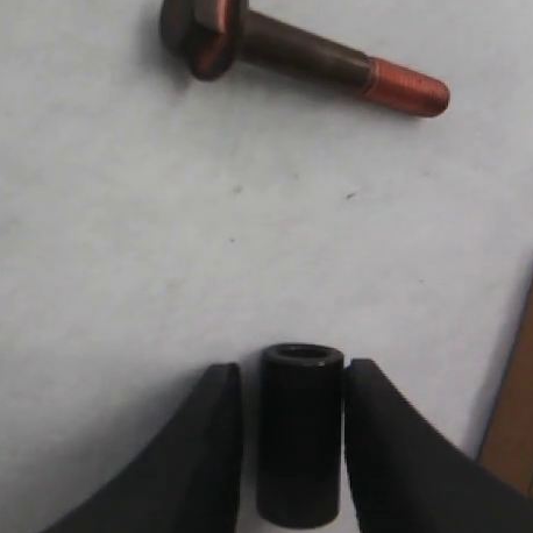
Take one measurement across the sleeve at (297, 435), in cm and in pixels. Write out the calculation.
True span ≈ 1.6 cm
Edge pixels: (257, 435), (339, 437)
Apparent span = √((339 - 257)² + (437 - 435)²) = 82 px
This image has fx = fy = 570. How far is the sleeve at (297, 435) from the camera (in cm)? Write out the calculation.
Depth = focal length × true span / apparent span = 570 × 1.6 / 82 = 11.1 cm
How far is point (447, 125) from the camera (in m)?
0.138
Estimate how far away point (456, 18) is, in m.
0.138
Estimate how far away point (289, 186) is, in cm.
11.7
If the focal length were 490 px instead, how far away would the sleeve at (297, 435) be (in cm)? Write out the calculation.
Depth = focal length × true span / apparent span = 490 × 1.6 / 82 = 9.6 cm
